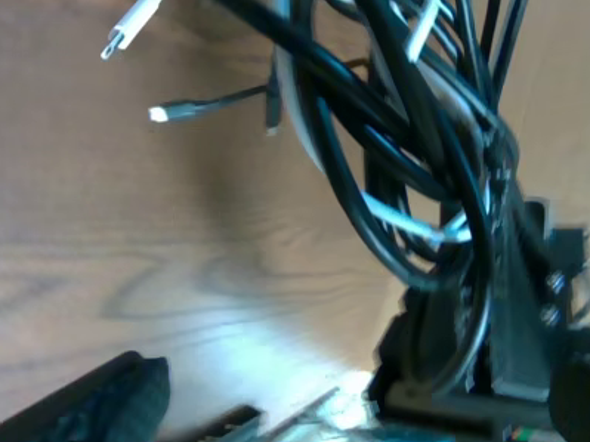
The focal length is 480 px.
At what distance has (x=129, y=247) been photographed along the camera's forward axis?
15.94 inches

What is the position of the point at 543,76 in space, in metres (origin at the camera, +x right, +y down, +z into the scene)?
(0.398, -0.233, 0.716)

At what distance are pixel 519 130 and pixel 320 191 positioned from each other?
0.374 meters

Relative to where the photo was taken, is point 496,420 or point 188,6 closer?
point 496,420

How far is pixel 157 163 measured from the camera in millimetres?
404

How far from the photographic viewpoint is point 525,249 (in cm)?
17.6

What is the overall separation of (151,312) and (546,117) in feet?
2.098

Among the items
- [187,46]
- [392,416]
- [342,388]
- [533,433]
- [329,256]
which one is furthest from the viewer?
[342,388]

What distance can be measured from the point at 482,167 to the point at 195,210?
33.9 cm

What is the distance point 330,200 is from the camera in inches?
25.29

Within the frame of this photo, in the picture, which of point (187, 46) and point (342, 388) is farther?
point (342, 388)

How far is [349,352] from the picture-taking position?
2.734 ft

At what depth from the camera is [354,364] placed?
86.7 cm

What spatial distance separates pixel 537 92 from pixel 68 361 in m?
0.721

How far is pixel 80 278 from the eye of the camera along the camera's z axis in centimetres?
37.8

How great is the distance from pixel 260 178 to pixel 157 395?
0.413 metres

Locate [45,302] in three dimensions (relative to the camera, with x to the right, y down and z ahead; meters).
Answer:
(-0.172, 0.056, 0.362)

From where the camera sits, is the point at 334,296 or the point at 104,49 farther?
the point at 334,296

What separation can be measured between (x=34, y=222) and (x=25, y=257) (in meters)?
0.024

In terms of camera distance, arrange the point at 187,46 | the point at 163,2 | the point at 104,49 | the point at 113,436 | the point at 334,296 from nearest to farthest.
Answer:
the point at 113,436 < the point at 104,49 < the point at 163,2 < the point at 187,46 < the point at 334,296

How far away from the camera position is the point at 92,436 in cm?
8.3

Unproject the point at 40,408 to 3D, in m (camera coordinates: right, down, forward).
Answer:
(-0.037, 0.027, 0.076)

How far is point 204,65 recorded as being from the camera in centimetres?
41.3
